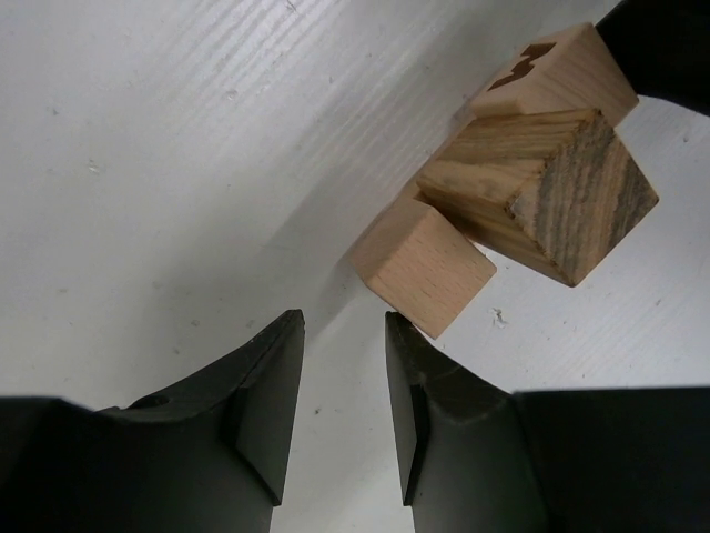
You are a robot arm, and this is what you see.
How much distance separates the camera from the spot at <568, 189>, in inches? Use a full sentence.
The camera is separated from the spot at <568, 189> by 3.7 in.
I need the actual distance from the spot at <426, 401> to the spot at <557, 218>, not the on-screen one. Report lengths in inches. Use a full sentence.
A string stretched from the spot at <426, 401> to the spot at <557, 218> would measure 2.0 in.
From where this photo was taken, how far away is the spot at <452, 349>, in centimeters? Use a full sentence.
The z-distance from the camera to the spot at <452, 349> is 18.8 cm.
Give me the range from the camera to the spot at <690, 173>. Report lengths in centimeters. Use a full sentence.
The spot at <690, 173> appears at a camera distance of 18.8 cm.
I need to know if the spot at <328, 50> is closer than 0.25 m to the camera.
Yes.
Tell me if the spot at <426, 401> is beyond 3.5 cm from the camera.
Yes.
